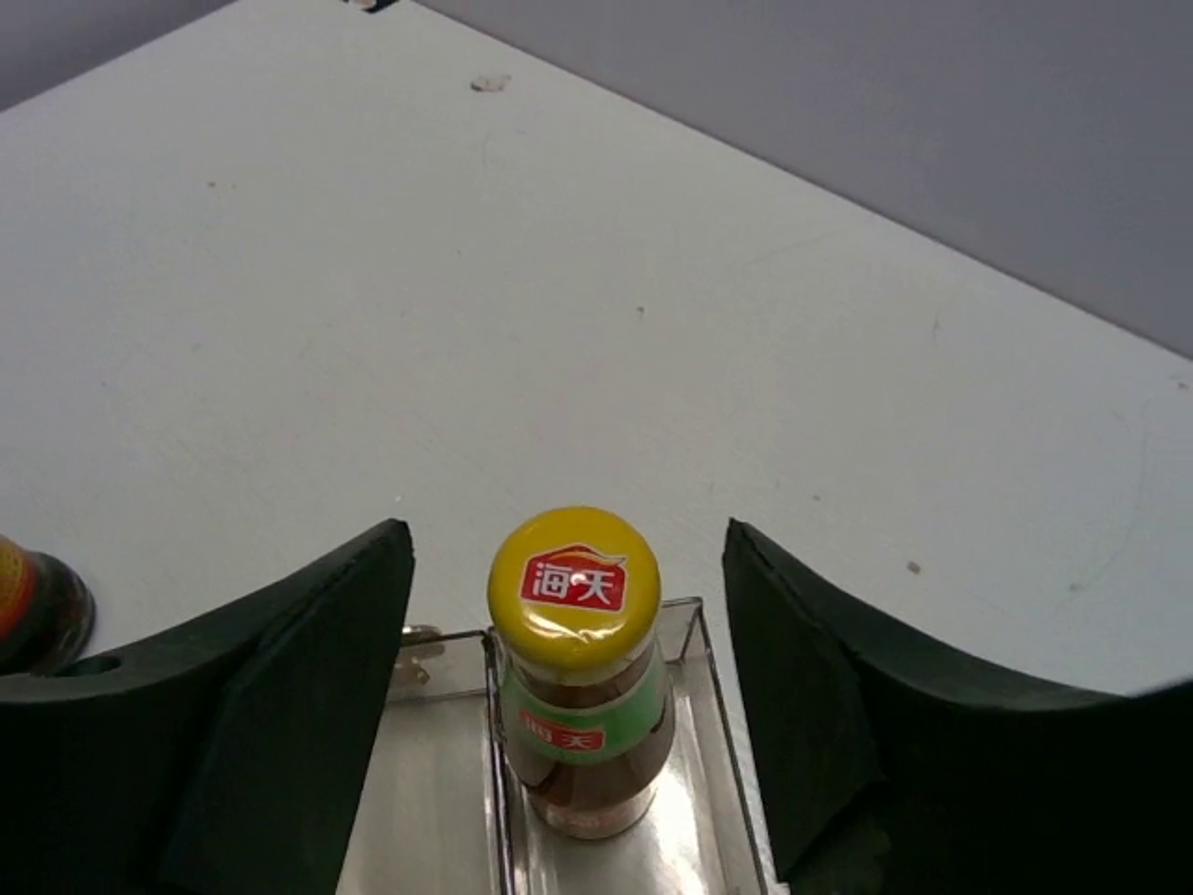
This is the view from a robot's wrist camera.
width of the yellow cap @ (573,577) (cm): 3.2
the yellow cap @ (573,577) depth (cm): 13.7
